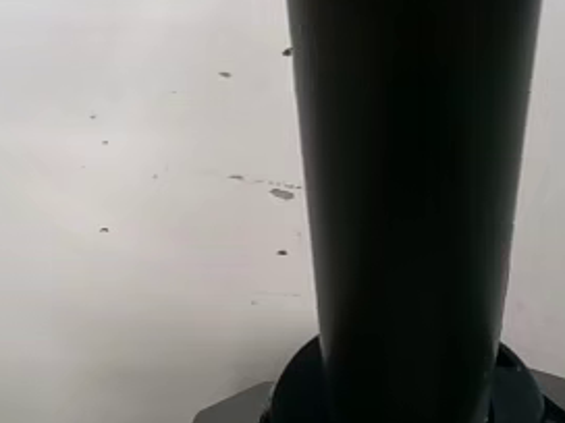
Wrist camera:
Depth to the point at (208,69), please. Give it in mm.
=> 168mm
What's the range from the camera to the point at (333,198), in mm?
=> 62mm
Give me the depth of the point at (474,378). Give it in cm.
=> 6.8cm
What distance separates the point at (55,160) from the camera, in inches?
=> 5.9in
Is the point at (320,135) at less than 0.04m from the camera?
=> nope
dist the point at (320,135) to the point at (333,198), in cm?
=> 0.5cm
